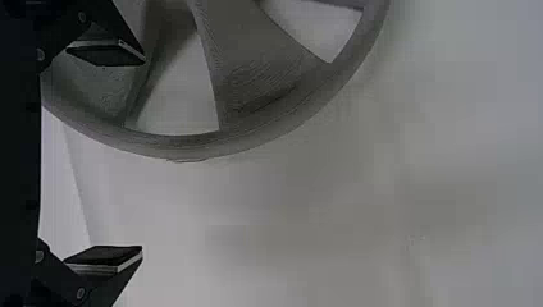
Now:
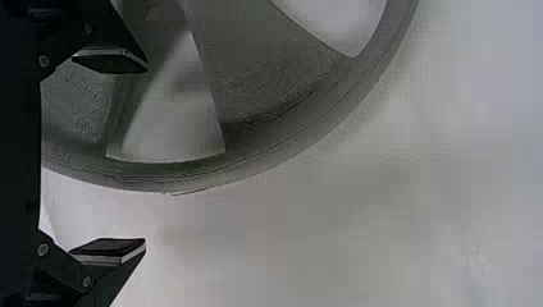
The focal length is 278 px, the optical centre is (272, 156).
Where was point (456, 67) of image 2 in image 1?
[419, 78]
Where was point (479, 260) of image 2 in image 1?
[422, 242]
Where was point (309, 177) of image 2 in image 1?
[286, 159]
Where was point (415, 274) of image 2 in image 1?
[367, 248]
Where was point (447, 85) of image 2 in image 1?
[410, 92]
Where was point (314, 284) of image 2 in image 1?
[282, 248]
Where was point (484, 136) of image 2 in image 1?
[437, 138]
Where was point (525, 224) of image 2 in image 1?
[464, 216]
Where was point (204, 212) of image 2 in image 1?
[198, 181]
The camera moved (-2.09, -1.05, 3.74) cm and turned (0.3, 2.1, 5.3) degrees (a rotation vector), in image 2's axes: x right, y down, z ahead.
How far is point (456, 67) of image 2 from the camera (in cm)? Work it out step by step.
In image 1: (419, 78)
Lens distortion: small
Corrected for the turn = (419, 78) rotated by (-0.3, -2.1, -5.3) degrees = (398, 68)
Disparity in x = 398 - 456 = -58 px
Pixels from centre = 398 - 272 = 126 px
Depth = (focal length * move right - pixels from centre * move ahead) / disparity = (278 * (-2.09) - 126 * 3.74) / (-58) = (-581.02 - 471.24) / (-58) = -1052.26 / (-58) = 18.1 cm
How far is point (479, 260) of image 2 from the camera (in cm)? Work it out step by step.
In image 1: (422, 242)
Lens distortion: small
Corrected for the turn = (422, 242) rotated by (-0.3, -2.1, -5.3) degrees = (416, 228)
Disparity in x = 416 - 479 = -63 px
Pixels from centre = 416 - 272 = 144 px
Depth = (focal length * move right - pixels from centre * move ahead) / disparity = (278 * (-2.09) - 144 * 3.74) / (-63) = (-581.02 - 538.56) / (-63) = -1119.58 / (-63) = 17.8 cm
